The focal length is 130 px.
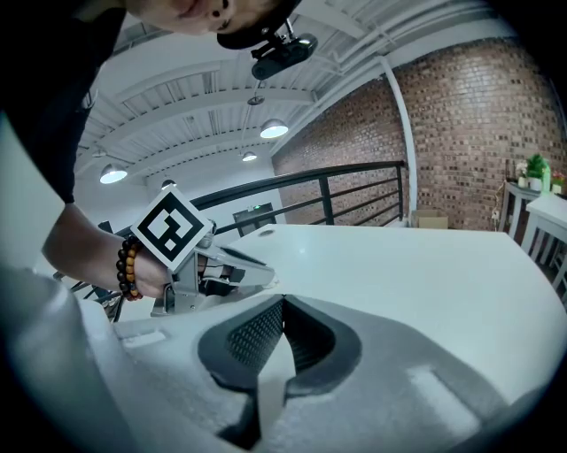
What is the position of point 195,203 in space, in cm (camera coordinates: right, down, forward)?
(-53.5, -13.3, 70.1)

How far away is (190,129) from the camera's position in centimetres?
264.8

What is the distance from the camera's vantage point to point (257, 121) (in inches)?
139.49

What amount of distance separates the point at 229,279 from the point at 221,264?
2.8 cm

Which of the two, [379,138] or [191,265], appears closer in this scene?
[191,265]

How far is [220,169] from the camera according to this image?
187.59 inches

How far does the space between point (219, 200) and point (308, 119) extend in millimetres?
3835

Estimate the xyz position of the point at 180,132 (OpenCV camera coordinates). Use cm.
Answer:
(-276.2, -247.5, 253.6)

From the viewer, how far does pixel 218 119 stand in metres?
2.735

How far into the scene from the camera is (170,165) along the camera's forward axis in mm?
3788

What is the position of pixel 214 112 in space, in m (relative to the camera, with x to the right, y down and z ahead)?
(-1.702, -2.739, 2.423)

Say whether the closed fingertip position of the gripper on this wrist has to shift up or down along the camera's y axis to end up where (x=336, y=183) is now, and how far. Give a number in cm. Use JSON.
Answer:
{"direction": "up", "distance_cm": 114.6}

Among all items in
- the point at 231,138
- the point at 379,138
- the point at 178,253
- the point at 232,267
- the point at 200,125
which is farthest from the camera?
the point at 231,138

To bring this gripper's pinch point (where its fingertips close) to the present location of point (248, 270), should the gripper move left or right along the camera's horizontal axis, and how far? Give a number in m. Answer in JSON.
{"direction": "left", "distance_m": 0.054}

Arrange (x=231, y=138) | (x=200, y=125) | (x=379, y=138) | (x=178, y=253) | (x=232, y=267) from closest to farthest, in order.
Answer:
(x=178, y=253) → (x=232, y=267) → (x=379, y=138) → (x=200, y=125) → (x=231, y=138)

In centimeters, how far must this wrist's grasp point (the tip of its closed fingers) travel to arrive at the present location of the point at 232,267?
11.9

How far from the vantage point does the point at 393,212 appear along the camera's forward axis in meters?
2.002

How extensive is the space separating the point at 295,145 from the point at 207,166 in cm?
341.5

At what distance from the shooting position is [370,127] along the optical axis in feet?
6.305

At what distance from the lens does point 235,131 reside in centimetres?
370.9

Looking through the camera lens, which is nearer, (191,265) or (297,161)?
(191,265)

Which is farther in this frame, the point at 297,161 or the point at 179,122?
the point at 297,161

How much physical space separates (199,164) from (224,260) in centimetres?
582.9

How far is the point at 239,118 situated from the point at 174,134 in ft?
6.020

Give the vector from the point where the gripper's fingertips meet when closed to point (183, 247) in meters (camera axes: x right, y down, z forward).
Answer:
(-0.122, -0.026, 0.039)

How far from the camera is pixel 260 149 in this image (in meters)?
5.268

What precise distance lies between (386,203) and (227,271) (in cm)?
280.7
